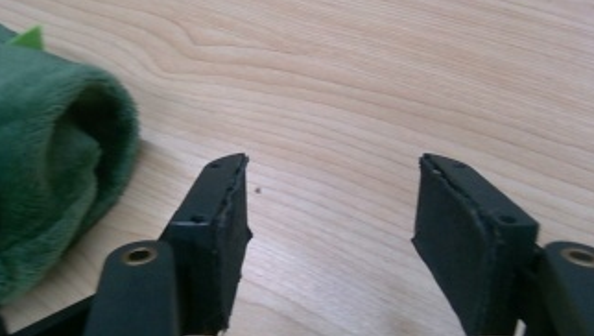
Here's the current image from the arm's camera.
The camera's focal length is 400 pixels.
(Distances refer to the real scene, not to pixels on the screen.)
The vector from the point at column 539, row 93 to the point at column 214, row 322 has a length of 176mm.
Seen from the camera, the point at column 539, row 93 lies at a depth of 180mm.
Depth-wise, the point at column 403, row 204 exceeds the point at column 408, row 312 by 23mm.
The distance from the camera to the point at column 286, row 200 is 165mm.
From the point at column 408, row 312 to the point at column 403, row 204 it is 42mm.
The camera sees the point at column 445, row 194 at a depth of 87mm.
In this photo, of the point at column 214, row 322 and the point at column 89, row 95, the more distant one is the point at column 89, row 95.
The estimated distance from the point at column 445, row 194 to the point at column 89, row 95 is 139mm.
